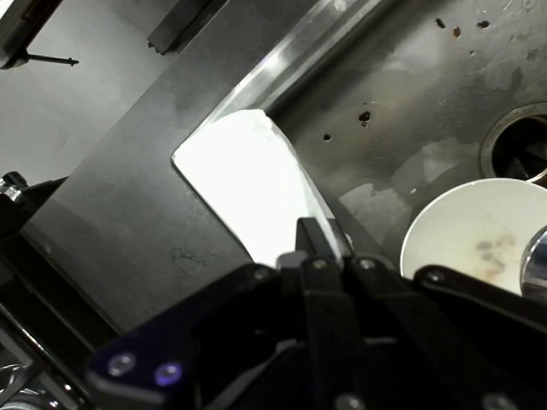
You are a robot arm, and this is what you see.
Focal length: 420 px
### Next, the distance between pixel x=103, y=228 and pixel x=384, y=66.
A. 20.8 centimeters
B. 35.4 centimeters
B

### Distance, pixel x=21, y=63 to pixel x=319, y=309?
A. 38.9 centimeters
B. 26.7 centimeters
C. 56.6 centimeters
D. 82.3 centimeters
C

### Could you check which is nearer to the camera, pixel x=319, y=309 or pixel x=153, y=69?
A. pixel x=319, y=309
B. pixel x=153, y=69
A

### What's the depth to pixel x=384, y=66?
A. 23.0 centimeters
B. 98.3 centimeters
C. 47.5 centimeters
C

